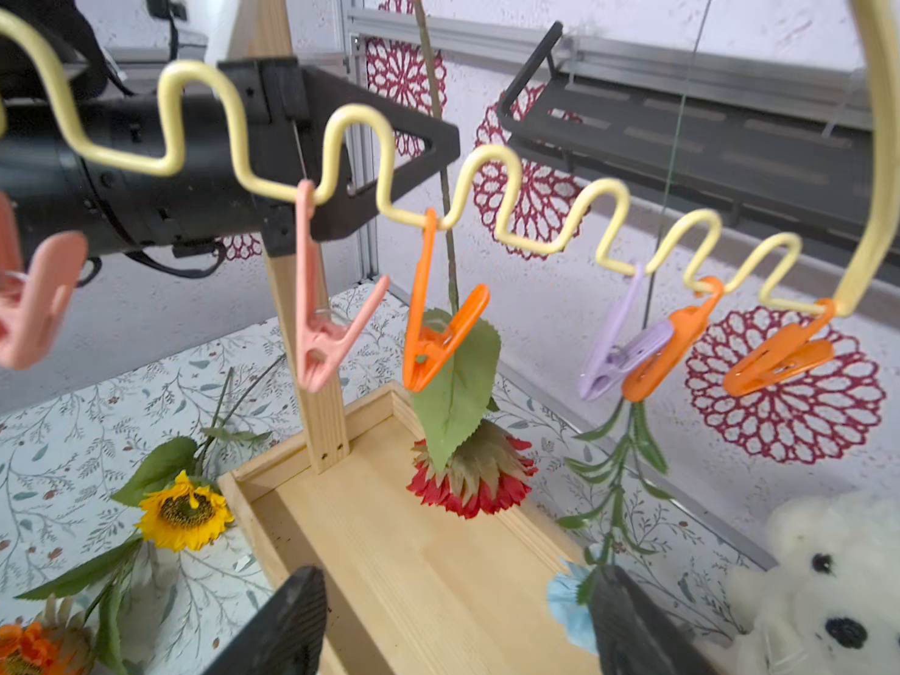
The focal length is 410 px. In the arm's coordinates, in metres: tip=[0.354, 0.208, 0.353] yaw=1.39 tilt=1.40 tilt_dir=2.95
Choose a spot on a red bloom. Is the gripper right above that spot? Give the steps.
Red bloom: at (472, 480)
Where the gripper would land: below the picture
Offset right in the picture: about 0.022 m
Offset up in the picture: about 0.172 m
Picture right, in the arm's axes = (cos(yaw), sin(yaw)) = (cos(1.39), sin(1.39)) = (0.180, 0.984)
Picture up, in the arm's axes = (-sin(yaw), cos(yaw)) = (-0.984, 0.180)
Move = offset right * picture right + offset up * picture up = 0.022 * (0.180, 0.984) + 0.172 * (-0.984, 0.180) = (-0.165, 0.053) m
Goal = tip + move = (0.354, 0.208) + (-0.165, 0.053) = (0.189, 0.261) m
Distance to move = sqrt((-0.165)^2 + 0.053^2) = 0.173 m
Lined up (within 0.02 m)? 0.173 >= 0.02, so no
